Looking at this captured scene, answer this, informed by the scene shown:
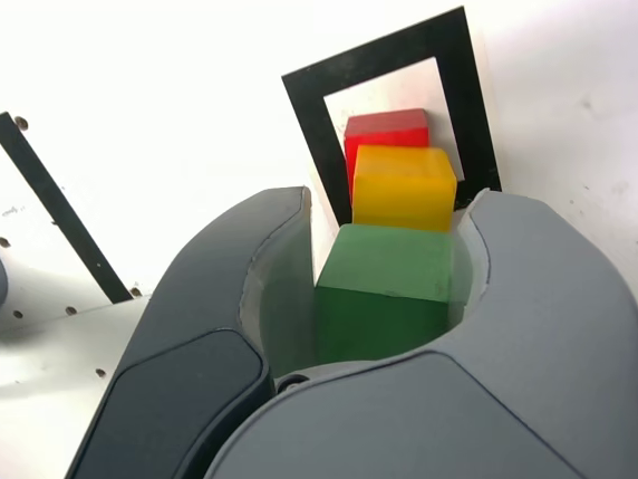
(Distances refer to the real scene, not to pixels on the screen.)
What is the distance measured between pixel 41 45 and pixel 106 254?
13.8 cm

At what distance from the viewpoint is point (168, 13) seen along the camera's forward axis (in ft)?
0.739

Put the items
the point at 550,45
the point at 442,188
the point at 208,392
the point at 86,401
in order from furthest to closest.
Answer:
the point at 86,401 > the point at 550,45 > the point at 442,188 > the point at 208,392

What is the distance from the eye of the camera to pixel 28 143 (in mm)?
273

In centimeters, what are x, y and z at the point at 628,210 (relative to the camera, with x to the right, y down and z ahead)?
(17.4, -1.6, 24.6)

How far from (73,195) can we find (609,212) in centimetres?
33.3

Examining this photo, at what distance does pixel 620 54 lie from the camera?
210mm

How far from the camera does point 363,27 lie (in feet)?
0.713

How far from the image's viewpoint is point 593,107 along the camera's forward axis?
0.223 m

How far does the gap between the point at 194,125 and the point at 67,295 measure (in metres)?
0.183

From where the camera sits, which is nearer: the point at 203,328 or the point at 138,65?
the point at 203,328

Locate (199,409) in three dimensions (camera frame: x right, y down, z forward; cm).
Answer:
(-1.7, 2.5, 6.3)

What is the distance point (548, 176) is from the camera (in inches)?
9.55

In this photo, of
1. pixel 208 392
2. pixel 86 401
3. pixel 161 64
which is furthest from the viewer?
pixel 86 401

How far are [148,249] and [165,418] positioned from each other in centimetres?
25.8

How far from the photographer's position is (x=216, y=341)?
0.238 feet

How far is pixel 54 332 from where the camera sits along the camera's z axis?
355 mm

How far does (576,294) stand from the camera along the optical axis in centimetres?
7.1

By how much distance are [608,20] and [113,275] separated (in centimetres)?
33.5

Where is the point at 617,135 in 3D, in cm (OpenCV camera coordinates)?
(15.6, -5.4, 22.8)

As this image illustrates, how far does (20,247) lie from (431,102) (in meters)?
0.303

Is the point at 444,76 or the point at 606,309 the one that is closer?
the point at 606,309
